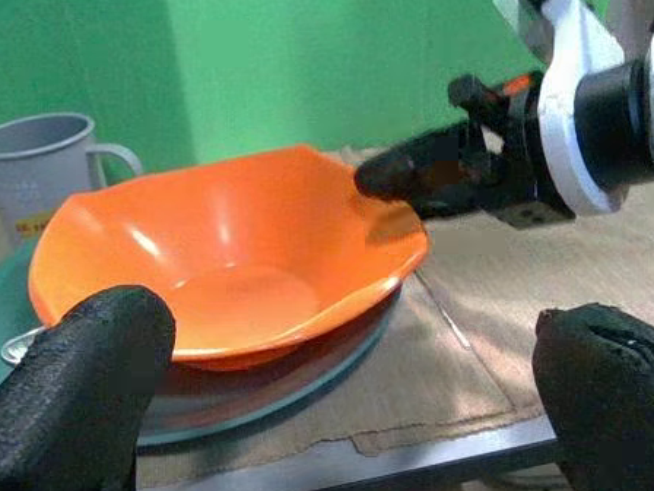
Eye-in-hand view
Input: For my depth test, please say which of the surface at (206, 22) and the surface at (75, 179) is the farther object.
Output: It would be the surface at (206, 22).
Input: Tell me the depth offset from the surface at (56, 338) to the surface at (232, 44). Report lengths in mm. No need to be exact.
Output: 411 mm more distance.
Input: Of the surface at (622, 281) and the surface at (339, 474), which is a longer way from the camera?
Output: The surface at (622, 281), I'd say.
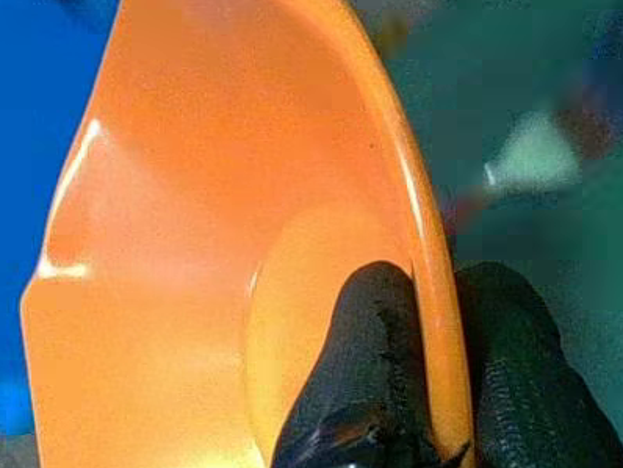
Input: For my depth test, please say which of the surface at (241, 244) and the surface at (403, 312) is the farther object.
Output: It would be the surface at (241, 244).
Input: Of the surface at (417, 349) and the surface at (104, 279), which is a longer way from the camera?
Output: The surface at (104, 279), I'd say.
